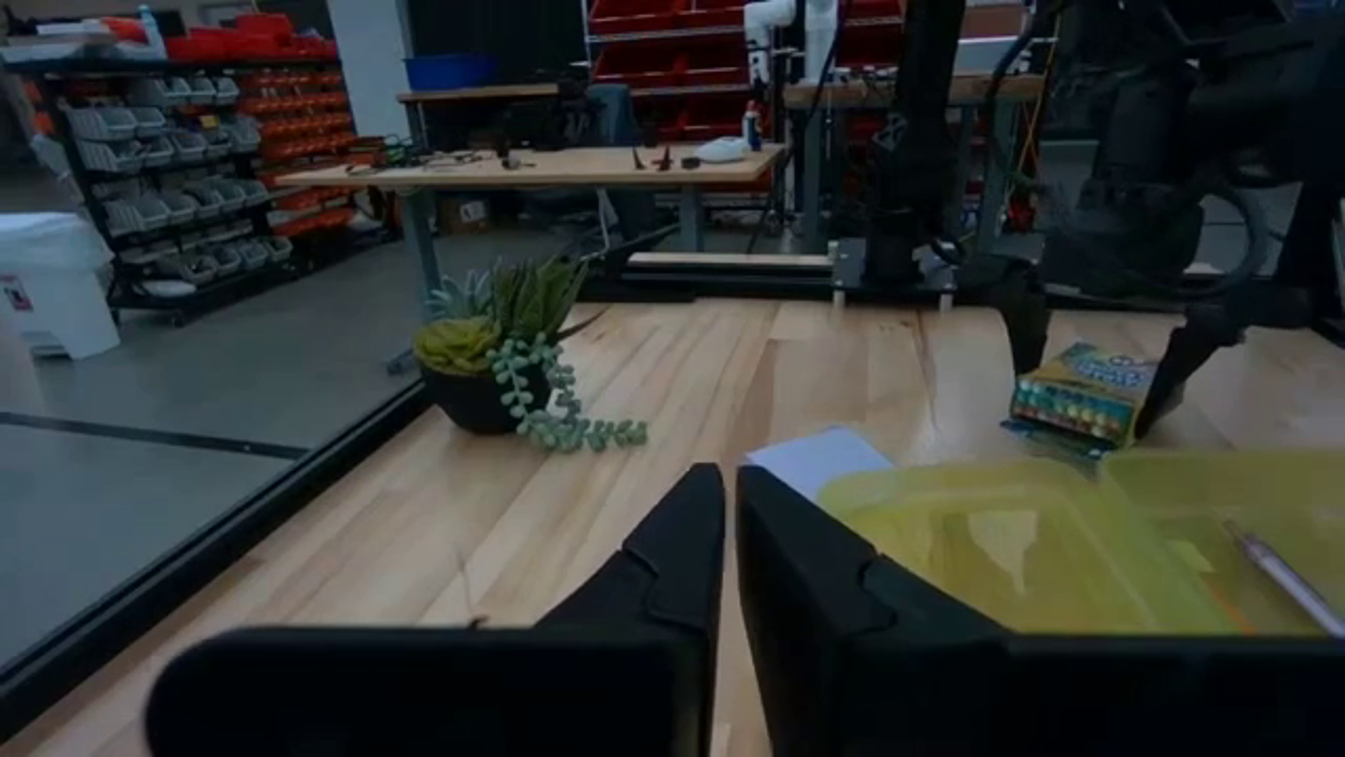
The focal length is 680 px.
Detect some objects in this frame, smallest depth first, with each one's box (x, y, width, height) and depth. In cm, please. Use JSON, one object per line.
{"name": "pen", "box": [1223, 519, 122, 118], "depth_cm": 34.1}
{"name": "yellow plastic container", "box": [820, 458, 418, 177], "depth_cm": 35.5}
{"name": "yellow plastic container", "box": [1099, 450, 246, 185], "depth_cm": 37.5}
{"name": "wooden workbench", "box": [0, 301, 1345, 456], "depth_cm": 40.7}
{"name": "white paper", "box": [748, 427, 145, 78], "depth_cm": 43.5}
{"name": "potted succulent plant", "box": [414, 259, 233, 193], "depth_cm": 47.4}
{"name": "wooden workbench", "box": [277, 145, 505, 44], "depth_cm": 221.3}
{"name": "white trash bin", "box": [0, 212, 120, 148], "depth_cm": 277.5}
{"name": "red storage bin", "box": [164, 38, 63, 23], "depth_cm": 315.6}
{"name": "blue storage bin", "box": [404, 55, 92, 35], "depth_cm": 351.3}
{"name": "red storage bin", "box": [681, 44, 69, 42], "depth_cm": 353.5}
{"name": "red storage bin", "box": [595, 44, 90, 44], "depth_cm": 356.5}
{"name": "red storage bin", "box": [683, 97, 65, 46], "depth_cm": 358.1}
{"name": "red storage bin", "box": [635, 97, 52, 46], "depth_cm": 358.8}

